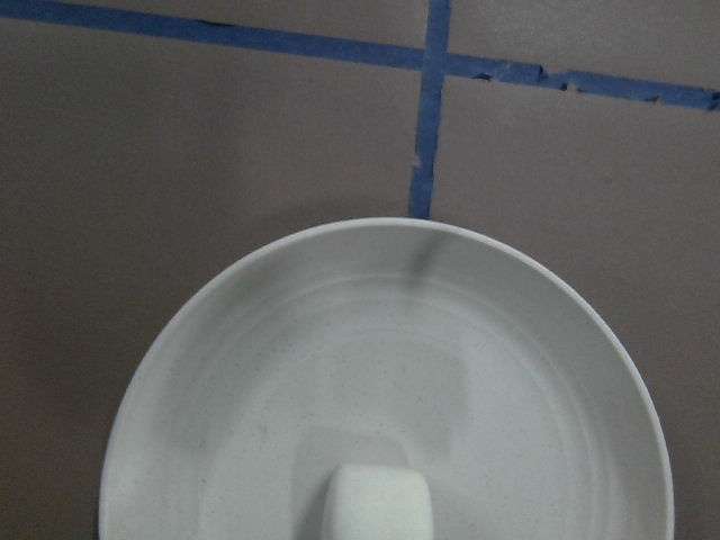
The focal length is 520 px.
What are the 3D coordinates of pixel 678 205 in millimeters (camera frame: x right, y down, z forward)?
(138, -29, 227)

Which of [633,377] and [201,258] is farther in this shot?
[201,258]

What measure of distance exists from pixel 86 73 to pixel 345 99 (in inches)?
4.37

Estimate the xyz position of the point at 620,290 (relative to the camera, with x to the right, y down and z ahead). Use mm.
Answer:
(110, 8, 221)

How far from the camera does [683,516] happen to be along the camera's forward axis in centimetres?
21.2

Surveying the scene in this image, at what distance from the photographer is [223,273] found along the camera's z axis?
0.616ft

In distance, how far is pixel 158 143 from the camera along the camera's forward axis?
220 millimetres

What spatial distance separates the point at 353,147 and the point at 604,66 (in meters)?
0.12

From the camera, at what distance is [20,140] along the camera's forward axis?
0.22 meters

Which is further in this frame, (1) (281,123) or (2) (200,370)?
(1) (281,123)

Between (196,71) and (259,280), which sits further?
(196,71)

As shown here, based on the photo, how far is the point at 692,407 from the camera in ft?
0.71

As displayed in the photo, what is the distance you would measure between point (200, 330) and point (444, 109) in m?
0.14

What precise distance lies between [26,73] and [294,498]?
20.9 centimetres

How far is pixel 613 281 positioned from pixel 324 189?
12.8 centimetres

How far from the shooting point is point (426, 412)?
0.21 metres

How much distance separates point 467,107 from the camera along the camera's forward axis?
227 mm

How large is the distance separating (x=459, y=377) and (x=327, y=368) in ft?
0.17

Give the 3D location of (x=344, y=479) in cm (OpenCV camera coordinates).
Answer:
(-0.6, 7.8, 19.9)

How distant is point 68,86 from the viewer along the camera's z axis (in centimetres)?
22.1

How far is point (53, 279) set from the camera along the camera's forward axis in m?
0.21
